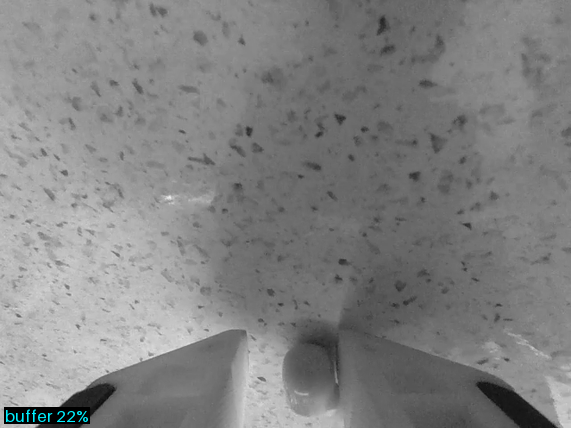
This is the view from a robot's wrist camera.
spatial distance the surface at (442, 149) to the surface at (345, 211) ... 2.2 centimetres.
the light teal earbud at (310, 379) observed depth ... 9.0 centimetres.
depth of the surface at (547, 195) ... 6.2 centimetres.
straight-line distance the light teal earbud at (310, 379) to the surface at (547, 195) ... 6.7 centimetres.
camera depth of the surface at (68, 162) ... 7.7 centimetres.
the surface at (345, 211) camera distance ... 7.1 centimetres.
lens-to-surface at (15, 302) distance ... 11.2 centimetres.
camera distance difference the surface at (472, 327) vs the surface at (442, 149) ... 2.2 centimetres.
